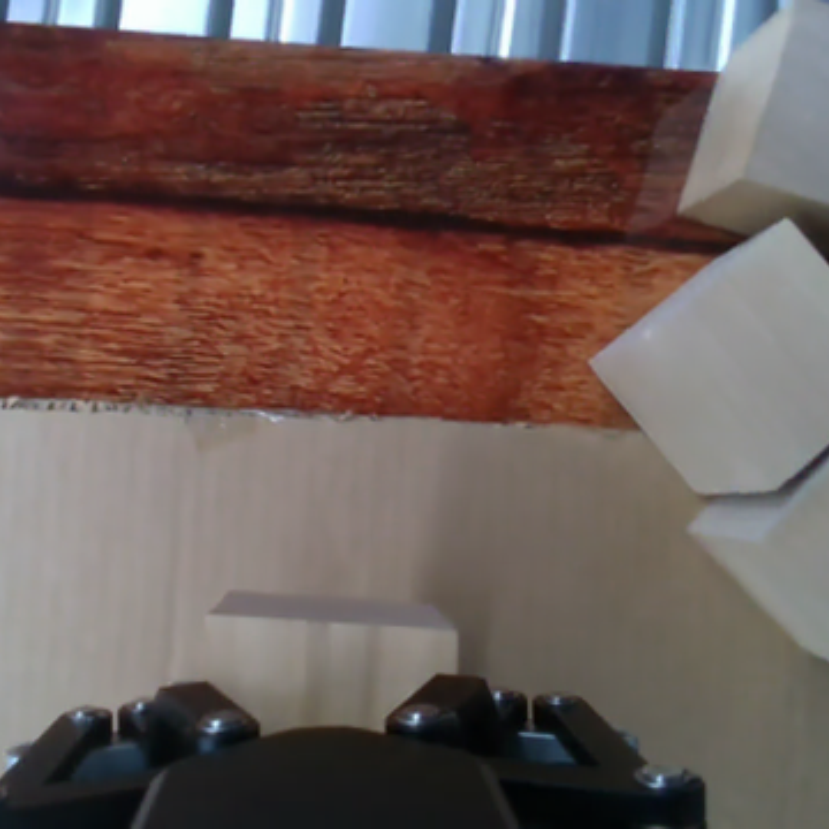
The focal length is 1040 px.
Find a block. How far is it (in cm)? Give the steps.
Pixel: (756, 364)
Endpoints: (685, 287), (821, 449)
Size in the image = √((821 − 685)² + (449 − 287)²) = 212 px
True size ≈ 6.4 cm
Depth = focal length × true size ÷ size in the image = 1040 × 6.4 ÷ 212 = 31.4 cm
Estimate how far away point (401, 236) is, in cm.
37.8
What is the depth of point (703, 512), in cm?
36.9
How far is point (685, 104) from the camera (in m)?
0.381
